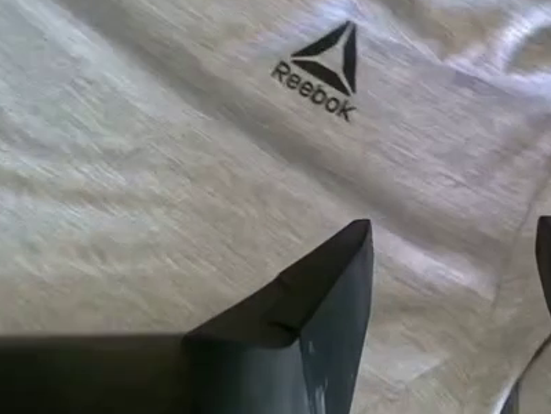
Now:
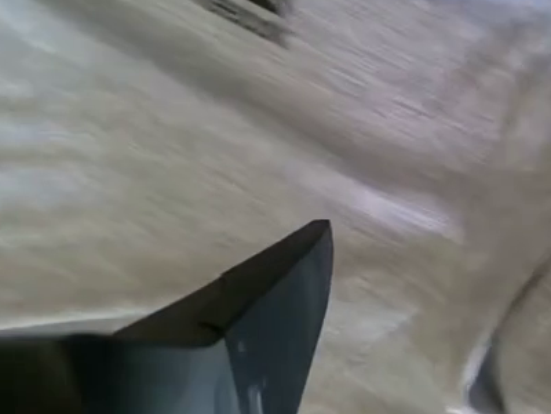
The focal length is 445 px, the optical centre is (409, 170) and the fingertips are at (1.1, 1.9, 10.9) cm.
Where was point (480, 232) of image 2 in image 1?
[509, 290]
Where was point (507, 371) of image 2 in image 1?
out of view
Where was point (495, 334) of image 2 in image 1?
[517, 383]
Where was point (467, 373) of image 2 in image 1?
out of view
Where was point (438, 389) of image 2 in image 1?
out of view
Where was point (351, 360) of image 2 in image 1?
[387, 397]
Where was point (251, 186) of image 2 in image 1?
[310, 238]
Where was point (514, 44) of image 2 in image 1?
[545, 132]
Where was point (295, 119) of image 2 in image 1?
[353, 182]
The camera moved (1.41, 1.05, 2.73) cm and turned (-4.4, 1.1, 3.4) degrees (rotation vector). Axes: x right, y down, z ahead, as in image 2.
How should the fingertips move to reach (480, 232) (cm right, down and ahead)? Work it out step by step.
Match in image 1: (509, 290)
Lens distortion: small
With the camera's turn undone = (509, 290) rotated by (4.4, -1.1, -3.4) degrees = (504, 248)
Disparity in x = 504 - 480 = 24 px
Pixels from centre = 504 - 409 = 95 px
Depth = (focal length * move right - pixels from centre * move ahead) / disparity = (445 * 1.41 - 95 * 2.73) / 24 = (627.45 - 259.35) / 24 = 368.1 / 24 = 15.3 cm
Right of the camera = (x - centre x) * depth / focal length = (480 - 409) * 15.3 / 445 = 2.4 cm
Down from the camera = (y - centre y) * depth / focal length = (232 - 170) * 15.3 / 445 = 2.1 cm
Offset = (right, down, depth) - fingertips = (2.4, 2.1, 15.3) - (1.1, 1.9, 10.9) = (1.3, 0.2, 4.4) cm
Is that point where the fingertips would close? no
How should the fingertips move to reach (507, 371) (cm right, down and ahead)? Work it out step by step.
Match in image 1: out of view, so can't triangulate
Depth: about 15.0 cm
Right of the camera = (x - centre x) * depth / focal length = (507 - 409) * 15.0 / 445 = 3.3 cm
Down from the camera = (y - centre y) * depth / focal length = (371 - 170) * 15.0 / 445 = 6.8 cm
Offset = (right, down, depth) - fingertips = (3.3, 6.8, 15.0) - (1.1, 1.9, 10.9) = (2.2, 4.9, 4.1) cm
Is that point where the fingertips would close? no
